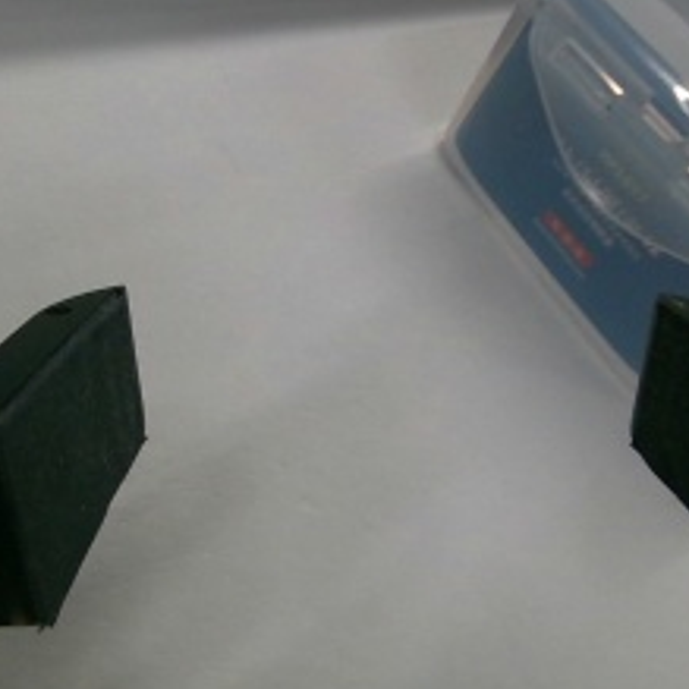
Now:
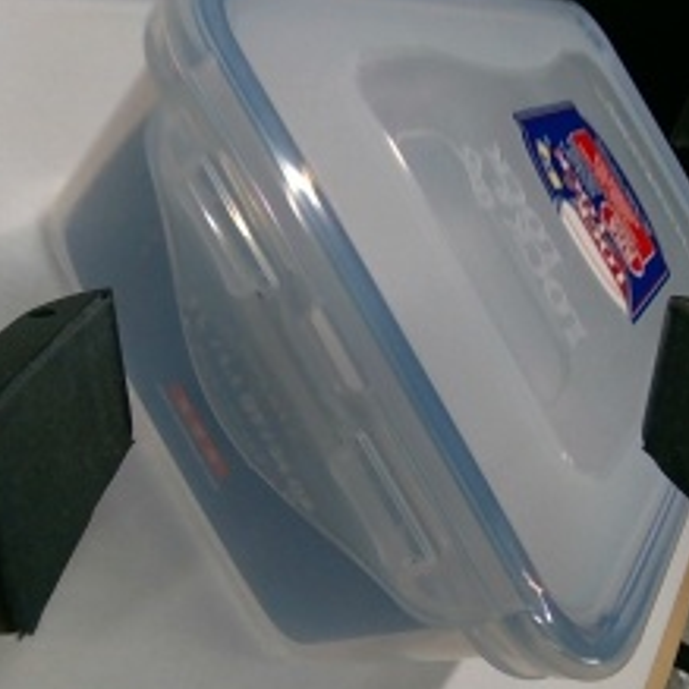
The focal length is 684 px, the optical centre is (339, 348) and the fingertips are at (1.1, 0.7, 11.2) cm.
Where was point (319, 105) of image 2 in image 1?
out of view
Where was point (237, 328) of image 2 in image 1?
[597, 140]
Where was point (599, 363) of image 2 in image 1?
out of view
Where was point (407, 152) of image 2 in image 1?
out of view
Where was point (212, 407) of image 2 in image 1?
[581, 211]
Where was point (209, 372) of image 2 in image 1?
[579, 184]
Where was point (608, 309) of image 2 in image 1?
out of view
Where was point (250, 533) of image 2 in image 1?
[609, 302]
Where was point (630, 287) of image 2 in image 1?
out of view
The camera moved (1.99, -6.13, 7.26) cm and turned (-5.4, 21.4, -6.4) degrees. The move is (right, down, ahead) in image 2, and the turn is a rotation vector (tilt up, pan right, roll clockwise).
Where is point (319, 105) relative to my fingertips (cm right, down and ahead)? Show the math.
Match in image 1: out of view, so can't triangulate
Depth ≈ 10.2 cm
Right of the camera = (x - centre x) · depth / focal length = (319 - 339) · 10.2 / 684 = -0.3 cm
Down from the camera = (y - centre y) · depth / focal length = (105 - 348) · 10.2 / 684 = -3.6 cm
Offset = (right, down, depth) - fingertips = (-0.3, -3.6, 10.2) - (1.1, 0.7, 11.2) = (-1.4, -4.3, -1.0) cm
Between the fingers? no
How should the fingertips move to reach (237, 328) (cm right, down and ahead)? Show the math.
Match in image 1: (597, 140)
Lens distortion: small
Corrected for the turn = (597, 140) rotated by (5.4, -21.4, 6.4) degrees = (358, 100)
Disparity in y = 100 - 328 = -228 px
Pixels from centre = 100 - 348 = -248 px
Depth = (focal length · move down - pixels from centre · move ahead) / disparity = (684 · (-6.13) - (-248) · 7.26) / (-228) = (-4192.92 - (-1800.48)) / (-228) = -2392.44 / (-228) = 10.5 cm
Right of the camera = (x - centre x) · depth / focal length = (237 - 339) · 10.5 / 684 = -1.6 cm
Down from the camera = (y - centre y) · depth / focal length = (328 - 348) · 10.5 / 684 = -0.3 cm
Offset = (right, down, depth) - fingertips = (-1.6, -0.3, 10.5) - (1.1, 0.7, 11.2) = (-2.7, -1.0, -0.7) cm
Between the fingers? maybe
